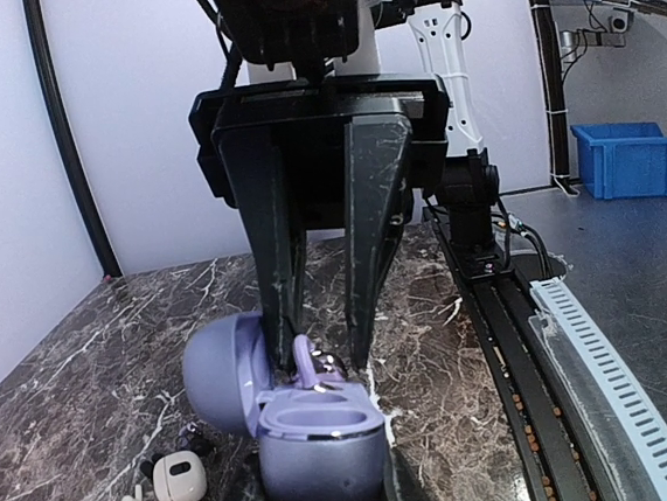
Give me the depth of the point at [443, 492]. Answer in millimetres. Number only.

241

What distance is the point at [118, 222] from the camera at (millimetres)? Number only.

835

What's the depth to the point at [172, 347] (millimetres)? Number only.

493

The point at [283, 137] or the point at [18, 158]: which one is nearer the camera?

point at [283, 137]

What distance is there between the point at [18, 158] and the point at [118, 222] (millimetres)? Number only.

286

